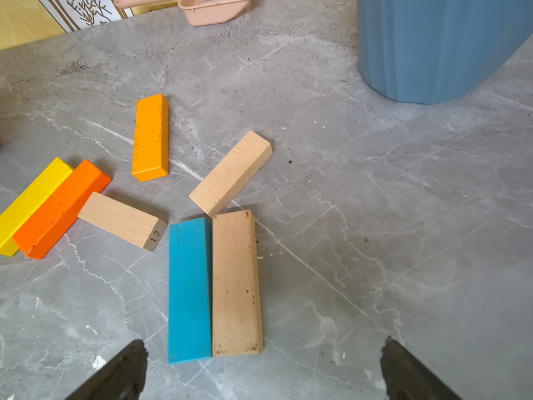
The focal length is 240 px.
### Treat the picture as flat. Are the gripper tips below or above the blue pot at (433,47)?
below

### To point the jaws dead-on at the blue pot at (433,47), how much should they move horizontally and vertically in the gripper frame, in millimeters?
right: 110 mm, up: 109 mm

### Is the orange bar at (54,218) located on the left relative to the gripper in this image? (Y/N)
Y

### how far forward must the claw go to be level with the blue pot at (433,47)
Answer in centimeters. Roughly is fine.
approx. 12 cm

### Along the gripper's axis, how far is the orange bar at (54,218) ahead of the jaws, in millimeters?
approx. 125 mm

